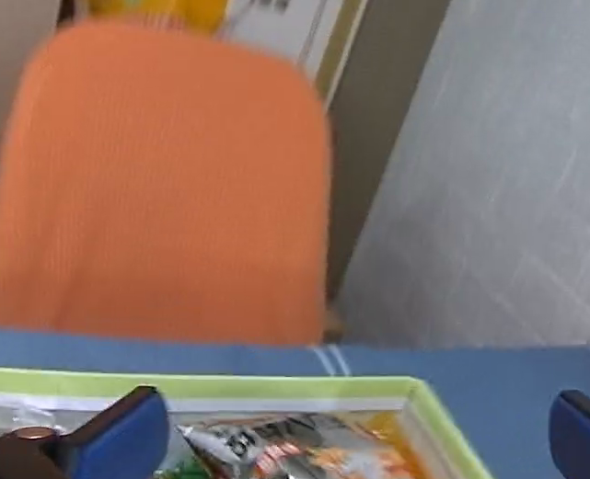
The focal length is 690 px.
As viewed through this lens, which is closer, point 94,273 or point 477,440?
point 477,440

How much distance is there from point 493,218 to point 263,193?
1.183ft

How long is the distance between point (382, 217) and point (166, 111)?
0.591m

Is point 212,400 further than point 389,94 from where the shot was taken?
No

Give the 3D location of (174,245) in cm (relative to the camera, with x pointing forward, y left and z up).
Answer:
(71.4, 12.6, -0.7)

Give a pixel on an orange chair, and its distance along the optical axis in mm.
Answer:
(158, 192), 695 mm

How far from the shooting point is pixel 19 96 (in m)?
0.631

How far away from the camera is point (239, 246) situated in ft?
2.440

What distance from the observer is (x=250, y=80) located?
72.1cm

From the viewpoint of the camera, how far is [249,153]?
2.391 ft

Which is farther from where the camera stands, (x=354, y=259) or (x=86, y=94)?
(x=354, y=259)

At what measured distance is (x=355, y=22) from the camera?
3.494 feet

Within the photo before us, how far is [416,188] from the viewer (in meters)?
1.104

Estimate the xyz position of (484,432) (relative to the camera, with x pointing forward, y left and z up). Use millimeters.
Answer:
(484, -139, -144)

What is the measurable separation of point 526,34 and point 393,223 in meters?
0.402

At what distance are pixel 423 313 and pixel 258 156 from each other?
1.475 feet

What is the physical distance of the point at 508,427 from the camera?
49.9 cm

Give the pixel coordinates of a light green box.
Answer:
(139, 372)

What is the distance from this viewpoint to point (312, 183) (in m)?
0.765
